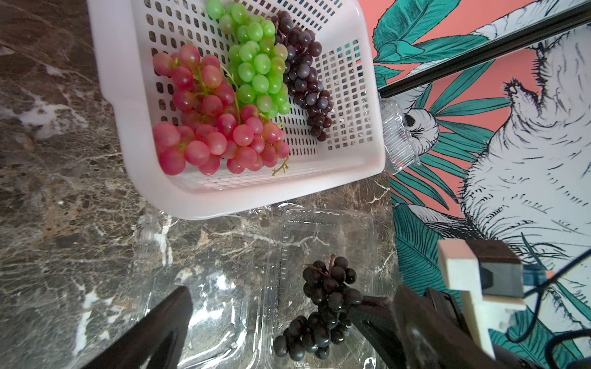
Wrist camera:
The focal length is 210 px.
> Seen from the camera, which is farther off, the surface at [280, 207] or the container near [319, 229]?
container near [319, 229]
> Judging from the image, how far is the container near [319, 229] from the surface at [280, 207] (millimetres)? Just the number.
102
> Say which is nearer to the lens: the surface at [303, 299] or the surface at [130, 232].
surface at [130, 232]
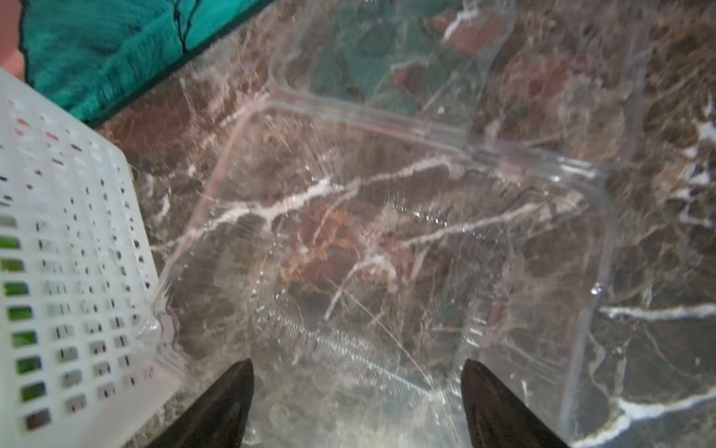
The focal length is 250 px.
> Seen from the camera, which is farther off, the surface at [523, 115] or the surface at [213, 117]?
surface at [213, 117]
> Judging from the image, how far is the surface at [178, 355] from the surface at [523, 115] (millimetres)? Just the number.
281
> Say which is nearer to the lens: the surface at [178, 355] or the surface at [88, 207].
surface at [88, 207]
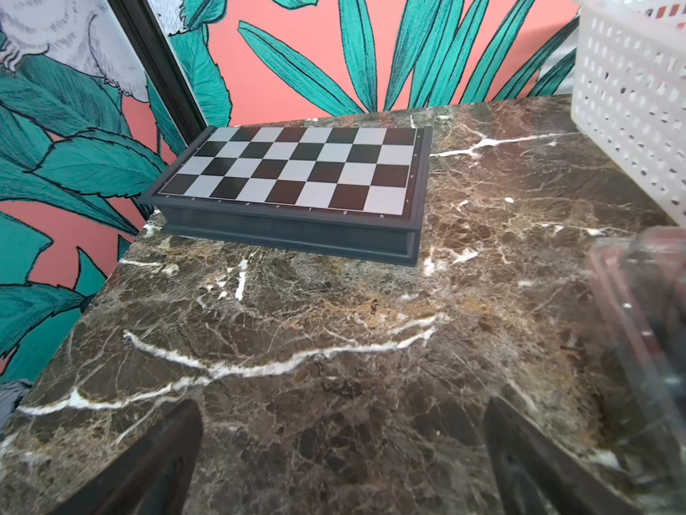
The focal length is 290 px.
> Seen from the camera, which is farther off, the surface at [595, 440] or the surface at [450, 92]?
surface at [450, 92]
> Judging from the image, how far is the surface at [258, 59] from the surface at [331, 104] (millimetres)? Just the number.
109
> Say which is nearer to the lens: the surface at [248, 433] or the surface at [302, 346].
surface at [248, 433]
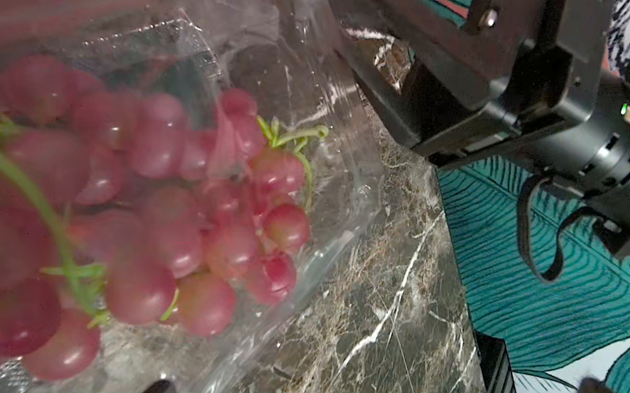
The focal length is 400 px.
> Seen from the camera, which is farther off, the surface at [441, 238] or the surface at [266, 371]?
surface at [441, 238]
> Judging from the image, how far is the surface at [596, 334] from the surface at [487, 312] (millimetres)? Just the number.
131
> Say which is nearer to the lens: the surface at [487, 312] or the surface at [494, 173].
surface at [494, 173]
